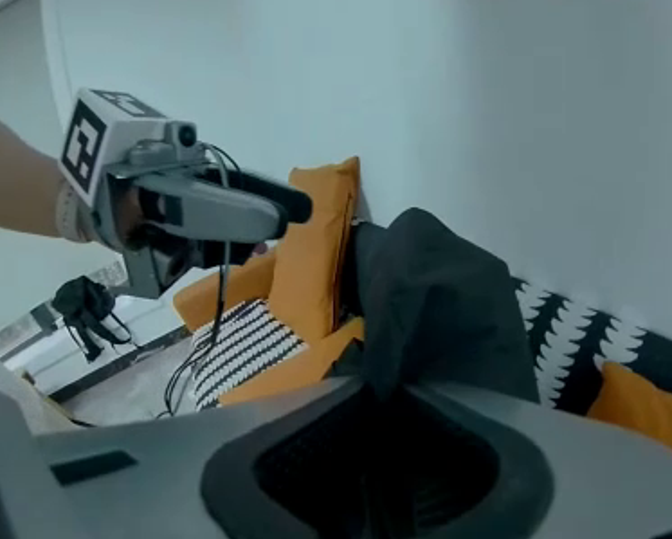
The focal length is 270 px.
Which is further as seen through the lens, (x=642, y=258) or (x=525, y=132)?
(x=525, y=132)

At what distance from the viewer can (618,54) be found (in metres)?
0.11

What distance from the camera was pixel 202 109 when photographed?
1238 mm

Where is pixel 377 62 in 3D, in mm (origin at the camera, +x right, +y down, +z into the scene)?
(62, -371, 403)

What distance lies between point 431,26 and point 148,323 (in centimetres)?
216.1

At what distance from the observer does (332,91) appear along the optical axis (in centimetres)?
57.7

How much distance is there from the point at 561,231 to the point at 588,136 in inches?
4.87

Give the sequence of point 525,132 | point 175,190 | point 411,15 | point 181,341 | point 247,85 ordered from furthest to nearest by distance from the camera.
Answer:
point 181,341, point 247,85, point 411,15, point 525,132, point 175,190

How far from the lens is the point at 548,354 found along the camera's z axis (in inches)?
10.98

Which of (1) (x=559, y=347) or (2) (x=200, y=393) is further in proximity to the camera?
(2) (x=200, y=393)

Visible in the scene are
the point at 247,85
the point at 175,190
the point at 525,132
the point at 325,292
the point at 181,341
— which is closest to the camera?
the point at 175,190

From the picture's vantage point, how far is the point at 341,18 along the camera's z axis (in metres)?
0.42

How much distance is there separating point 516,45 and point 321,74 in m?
0.51

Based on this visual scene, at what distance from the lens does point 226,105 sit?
4.153 feet

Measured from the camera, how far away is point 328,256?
66.4 centimetres

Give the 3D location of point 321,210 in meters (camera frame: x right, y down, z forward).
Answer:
(-0.038, -0.144, 0.661)

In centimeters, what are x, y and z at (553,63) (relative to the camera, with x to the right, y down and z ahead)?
(21.3, -20.6, 17.2)

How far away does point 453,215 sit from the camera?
1.407ft

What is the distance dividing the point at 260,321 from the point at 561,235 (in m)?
0.89

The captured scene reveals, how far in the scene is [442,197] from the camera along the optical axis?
432 millimetres

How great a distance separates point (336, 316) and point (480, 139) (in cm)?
53.3

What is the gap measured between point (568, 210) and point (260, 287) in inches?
39.81
